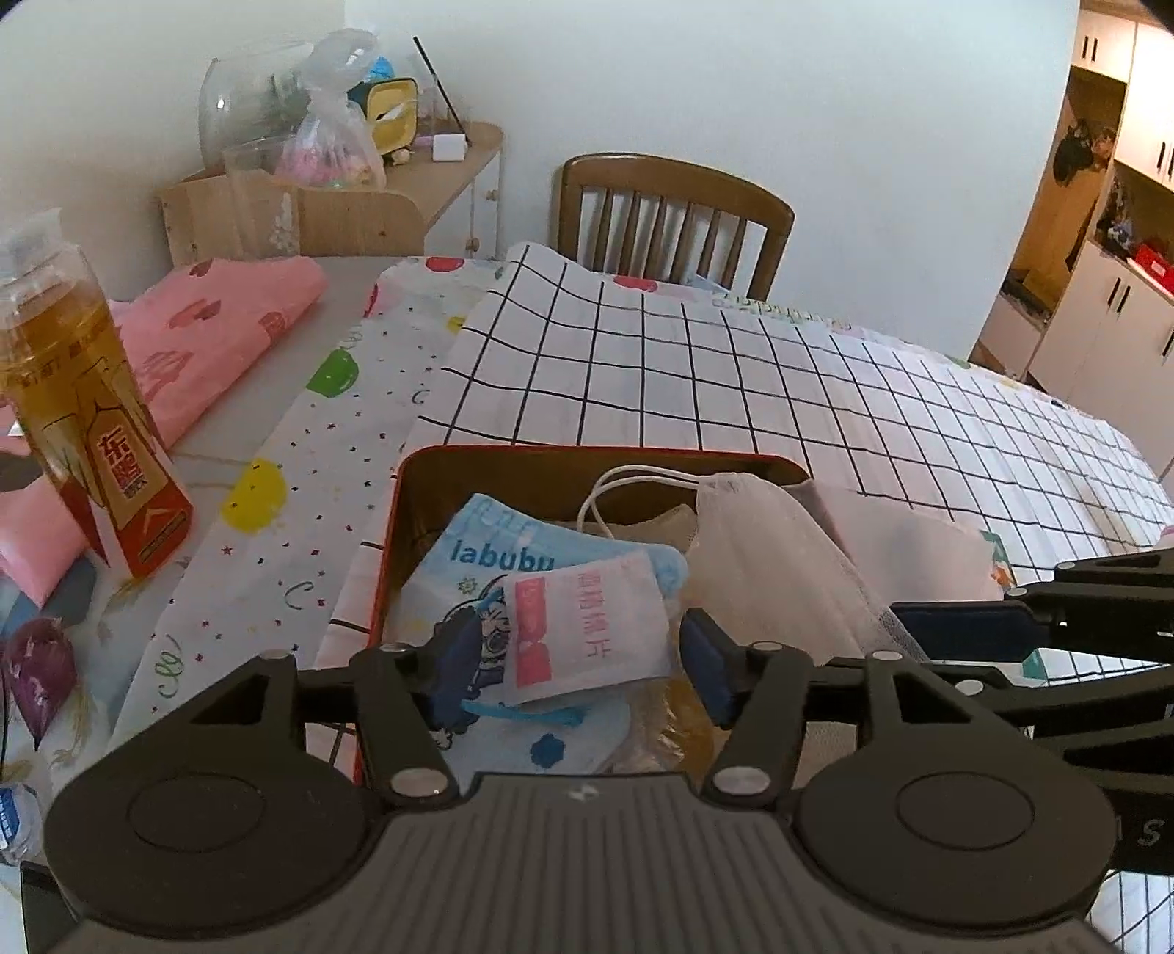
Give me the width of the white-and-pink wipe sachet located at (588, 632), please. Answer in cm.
4.5 cm.
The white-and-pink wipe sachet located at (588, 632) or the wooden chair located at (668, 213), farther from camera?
The wooden chair.
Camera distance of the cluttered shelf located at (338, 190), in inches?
18.2 in.
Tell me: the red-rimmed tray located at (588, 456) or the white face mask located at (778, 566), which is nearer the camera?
The white face mask.
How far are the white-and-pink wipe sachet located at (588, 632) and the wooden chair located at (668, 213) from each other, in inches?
41.1 in.
